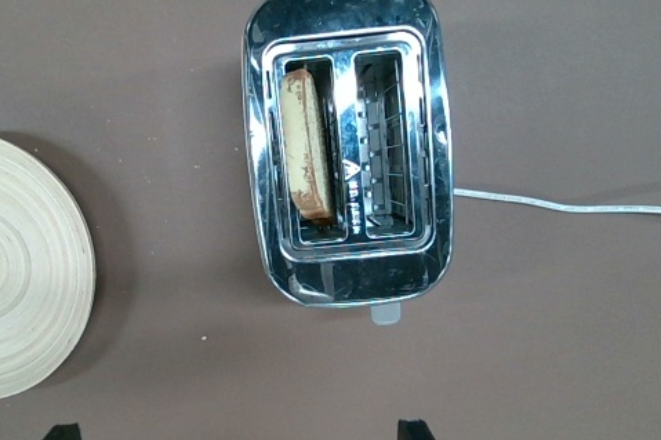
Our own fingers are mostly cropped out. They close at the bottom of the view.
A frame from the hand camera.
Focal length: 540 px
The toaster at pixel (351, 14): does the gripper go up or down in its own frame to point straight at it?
The gripper should go up.
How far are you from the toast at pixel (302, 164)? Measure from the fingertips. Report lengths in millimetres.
263 mm in a straight line.
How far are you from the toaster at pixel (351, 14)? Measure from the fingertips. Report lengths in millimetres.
325 mm in a straight line.
